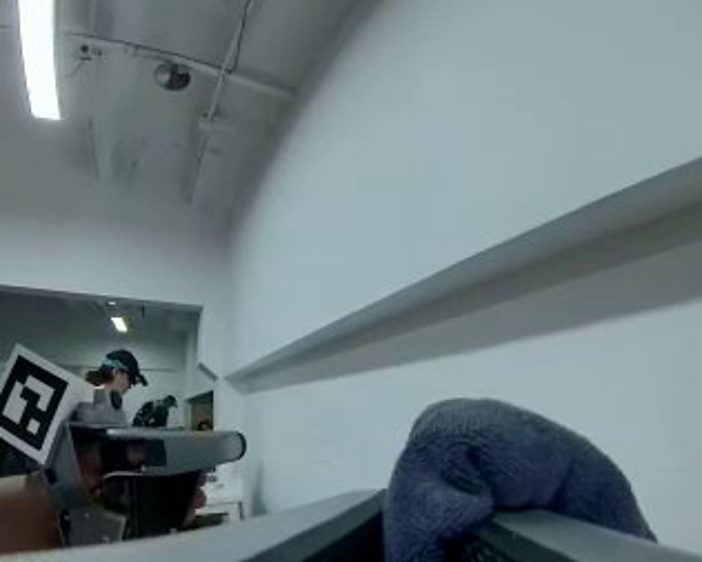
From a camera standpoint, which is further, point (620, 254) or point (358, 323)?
point (358, 323)

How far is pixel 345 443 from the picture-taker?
119.8 cm

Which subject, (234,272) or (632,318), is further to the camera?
(234,272)

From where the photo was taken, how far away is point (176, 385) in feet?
17.60

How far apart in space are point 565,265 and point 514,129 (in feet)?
0.93

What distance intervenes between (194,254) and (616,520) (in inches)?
129.18

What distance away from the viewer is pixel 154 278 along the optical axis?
9.012 ft

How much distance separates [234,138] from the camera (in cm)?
242.6

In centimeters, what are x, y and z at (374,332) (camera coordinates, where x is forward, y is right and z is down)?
(113.5, 7.7, 17.3)

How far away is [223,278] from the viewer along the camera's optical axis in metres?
3.03

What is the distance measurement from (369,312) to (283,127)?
1.67 metres

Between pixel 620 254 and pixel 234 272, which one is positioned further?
pixel 234 272

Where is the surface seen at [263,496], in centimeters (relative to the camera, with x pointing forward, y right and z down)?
(202.6, -65.4, 143.4)

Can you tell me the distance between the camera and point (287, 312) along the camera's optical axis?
1.44 metres

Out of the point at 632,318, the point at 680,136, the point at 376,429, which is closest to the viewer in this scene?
the point at 680,136

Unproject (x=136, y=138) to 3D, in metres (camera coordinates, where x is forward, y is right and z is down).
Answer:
(2.535, -1.745, -1.161)

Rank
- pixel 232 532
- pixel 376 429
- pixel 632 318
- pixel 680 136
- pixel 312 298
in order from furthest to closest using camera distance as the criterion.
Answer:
pixel 312 298 → pixel 376 429 → pixel 632 318 → pixel 680 136 → pixel 232 532

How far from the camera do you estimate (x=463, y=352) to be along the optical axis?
0.78 meters

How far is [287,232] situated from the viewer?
1611 millimetres

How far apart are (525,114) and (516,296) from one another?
0.37 metres

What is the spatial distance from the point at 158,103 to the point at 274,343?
2.01 meters

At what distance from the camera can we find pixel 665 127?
0.32m

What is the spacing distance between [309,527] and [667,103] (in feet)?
1.97
